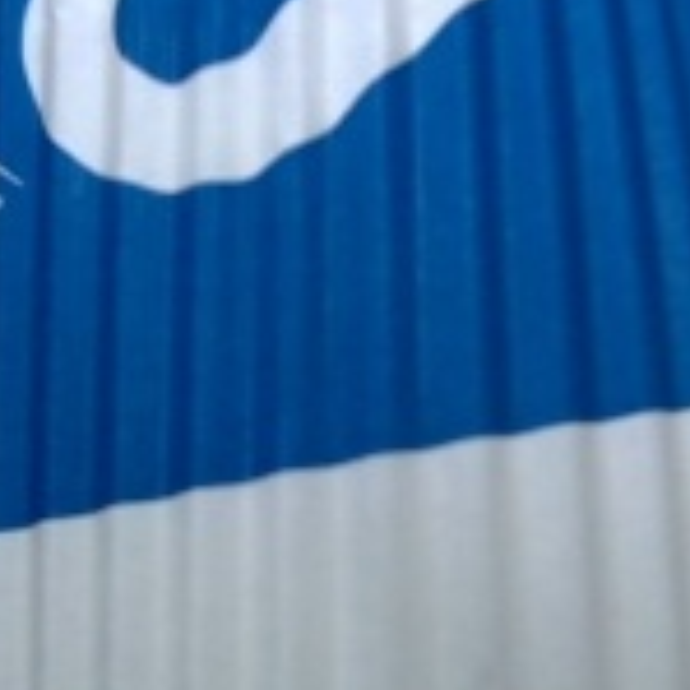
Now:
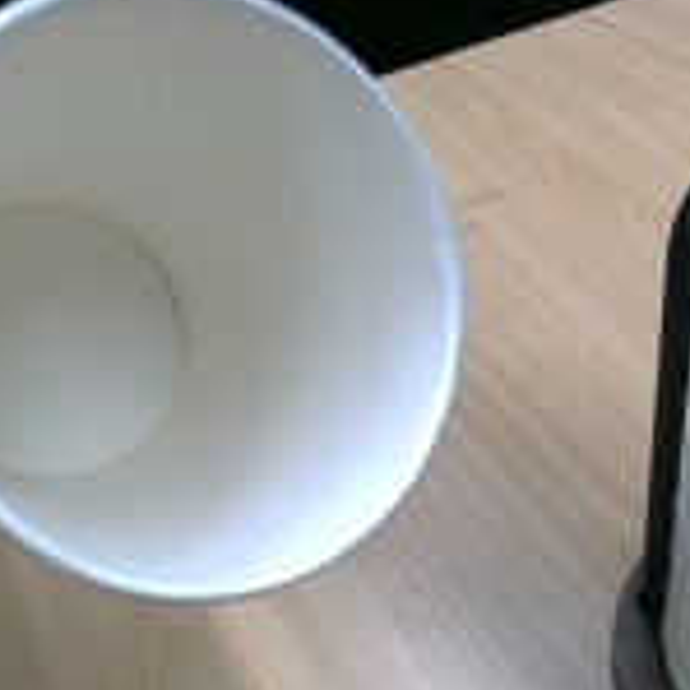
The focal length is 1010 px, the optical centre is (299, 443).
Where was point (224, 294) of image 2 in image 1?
hidden
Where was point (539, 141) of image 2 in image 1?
out of view
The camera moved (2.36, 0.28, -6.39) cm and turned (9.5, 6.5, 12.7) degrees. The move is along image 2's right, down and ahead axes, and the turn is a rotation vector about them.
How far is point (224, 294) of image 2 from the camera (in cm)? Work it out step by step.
Same point in image 1: hidden, so can't triangulate
Depth ≈ 17.8 cm
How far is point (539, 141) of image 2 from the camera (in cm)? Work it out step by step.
Same point in image 1: out of view, so can't triangulate
Depth ≈ 46.3 cm
